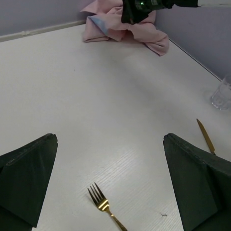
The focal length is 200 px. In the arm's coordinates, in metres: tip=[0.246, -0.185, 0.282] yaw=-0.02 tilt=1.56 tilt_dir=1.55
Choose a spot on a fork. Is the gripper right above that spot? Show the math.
Fork: pixel (104, 206)
Where the gripper would land: (81, 213)
Offset right in the picture ≈ 0.042 m
Offset up in the picture ≈ 0.015 m
Picture right, in the arm's axes = (cos(yaw), sin(yaw)) = (cos(-0.02), sin(-0.02)) = (1.000, -0.020)
Picture up, in the arm's axes = (-sin(yaw), cos(yaw)) = (0.020, 1.000)
Move = offset right · picture right + offset up · picture up = 0.042 · (1.000, -0.020) + 0.015 · (0.020, 1.000) = (0.042, 0.014) m
Goal = tip + move = (0.246, -0.185) + (0.042, 0.014) = (0.288, -0.171) m
Distance to move = √(0.042² + 0.014²) = 0.044 m
Lined up (within 0.02 m)? 0.044 ≥ 0.02, so no
